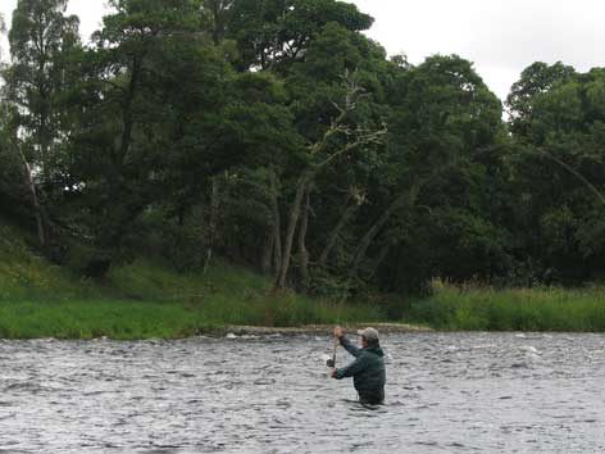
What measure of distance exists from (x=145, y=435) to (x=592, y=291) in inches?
1434

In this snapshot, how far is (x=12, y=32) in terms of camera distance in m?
59.4

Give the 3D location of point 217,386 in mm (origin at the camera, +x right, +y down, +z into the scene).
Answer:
(-2068, 3873, 23619)

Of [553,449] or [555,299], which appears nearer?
[553,449]

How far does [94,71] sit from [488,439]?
41.3 meters

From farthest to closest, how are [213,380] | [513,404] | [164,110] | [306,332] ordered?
[164,110] > [306,332] > [213,380] > [513,404]

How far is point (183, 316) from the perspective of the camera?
149ft

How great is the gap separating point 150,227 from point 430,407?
37.2 meters

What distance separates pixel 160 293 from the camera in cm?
5760

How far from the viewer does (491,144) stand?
70329 millimetres

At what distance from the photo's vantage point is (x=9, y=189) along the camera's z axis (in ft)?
191

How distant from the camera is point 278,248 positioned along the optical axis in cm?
5850

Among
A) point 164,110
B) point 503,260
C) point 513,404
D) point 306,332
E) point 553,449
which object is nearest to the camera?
point 553,449

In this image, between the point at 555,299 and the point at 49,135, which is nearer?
the point at 555,299

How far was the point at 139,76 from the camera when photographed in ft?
178

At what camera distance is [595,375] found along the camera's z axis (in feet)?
88.1

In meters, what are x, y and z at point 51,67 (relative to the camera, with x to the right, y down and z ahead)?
(-15.59, -9.93, 60.76)

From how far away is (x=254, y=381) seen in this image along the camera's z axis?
24807mm

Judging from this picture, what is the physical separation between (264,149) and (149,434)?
38146mm

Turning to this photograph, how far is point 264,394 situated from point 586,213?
50.4 meters

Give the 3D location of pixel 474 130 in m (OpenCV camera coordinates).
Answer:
(11.87, -6.66, 66.67)

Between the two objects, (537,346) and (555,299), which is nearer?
(537,346)

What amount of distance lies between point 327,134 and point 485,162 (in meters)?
21.8
